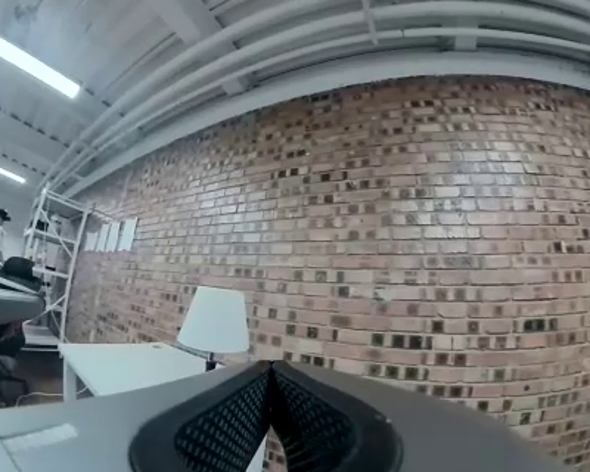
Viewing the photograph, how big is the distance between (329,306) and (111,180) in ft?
9.115

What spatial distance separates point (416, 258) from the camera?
83.6cm

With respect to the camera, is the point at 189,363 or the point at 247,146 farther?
the point at 247,146

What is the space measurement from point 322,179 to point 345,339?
74.8cm

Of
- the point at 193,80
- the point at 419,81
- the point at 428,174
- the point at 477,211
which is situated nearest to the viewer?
the point at 477,211

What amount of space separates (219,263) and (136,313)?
2.690 feet

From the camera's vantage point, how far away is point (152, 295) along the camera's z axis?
1.273 meters

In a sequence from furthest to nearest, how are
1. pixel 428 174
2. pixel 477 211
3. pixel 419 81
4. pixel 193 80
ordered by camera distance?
pixel 193 80 → pixel 419 81 → pixel 428 174 → pixel 477 211

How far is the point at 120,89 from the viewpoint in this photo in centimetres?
171.1

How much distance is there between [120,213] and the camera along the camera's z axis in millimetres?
1765

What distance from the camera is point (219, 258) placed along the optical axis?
1.165m

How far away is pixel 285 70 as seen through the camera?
164.2cm

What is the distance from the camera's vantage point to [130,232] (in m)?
1.586

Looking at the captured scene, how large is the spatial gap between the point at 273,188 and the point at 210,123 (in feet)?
3.143

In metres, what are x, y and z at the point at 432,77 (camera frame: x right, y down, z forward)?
(0.818, -0.929, 1.064)

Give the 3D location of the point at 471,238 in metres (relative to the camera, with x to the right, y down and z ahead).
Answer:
(0.708, -0.001, 0.781)

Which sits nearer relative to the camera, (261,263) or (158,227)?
(261,263)

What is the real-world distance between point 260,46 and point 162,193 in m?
1.249

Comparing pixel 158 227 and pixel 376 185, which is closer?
pixel 376 185

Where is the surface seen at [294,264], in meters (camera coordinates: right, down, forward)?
(-0.002, 0.130, 1.004)

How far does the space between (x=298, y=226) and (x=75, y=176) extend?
4.017m

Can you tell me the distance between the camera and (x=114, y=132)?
1.772 m

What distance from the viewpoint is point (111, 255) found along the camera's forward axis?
5.314ft
